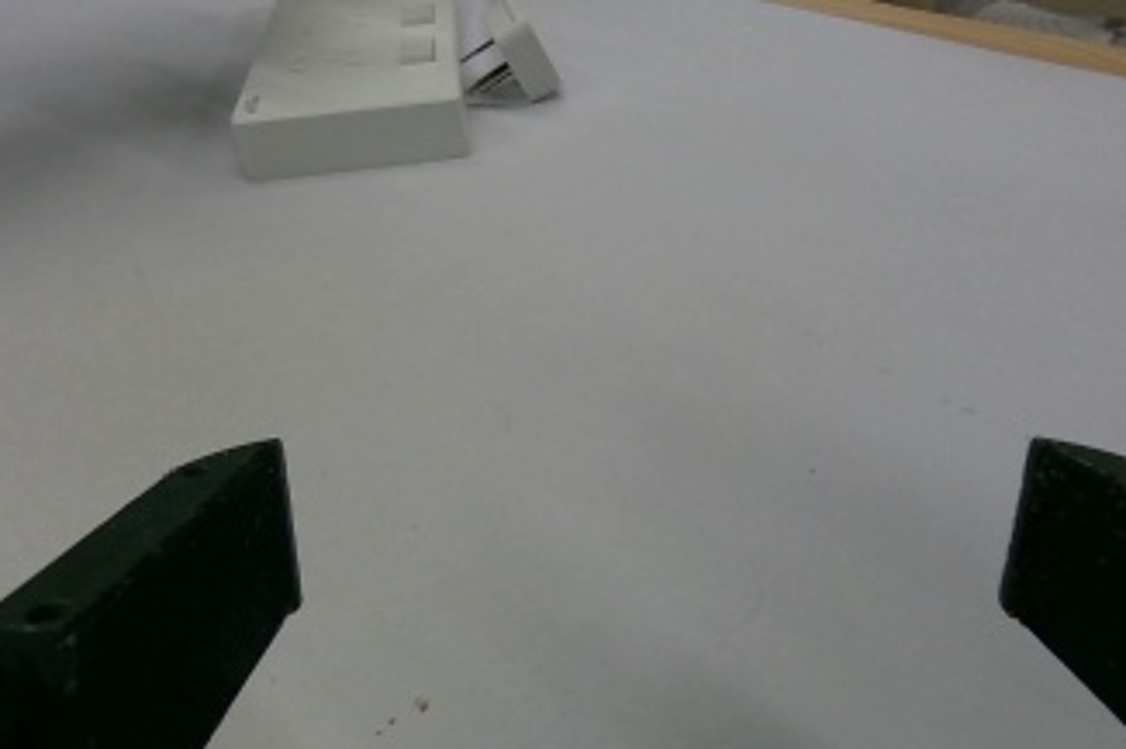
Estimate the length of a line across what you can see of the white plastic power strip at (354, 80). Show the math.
Physical span ≈ 8.4 cm
Endpoints: (243, 93), (459, 69)
Span in pixels = √((459 - 243)² + (93 - 69)²) = 217 px
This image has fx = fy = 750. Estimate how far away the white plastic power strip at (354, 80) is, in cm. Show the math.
Depth = focal length · physical span / span in pixels = 750 · 8.4 / 217 = 29.0 cm
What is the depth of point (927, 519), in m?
0.17
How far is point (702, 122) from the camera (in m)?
0.31
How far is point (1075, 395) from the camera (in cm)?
19.3
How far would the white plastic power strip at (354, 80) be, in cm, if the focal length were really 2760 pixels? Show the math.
Depth = focal length · physical span / span in pixels = 2760 · 8.4 / 217 = 106.8 cm
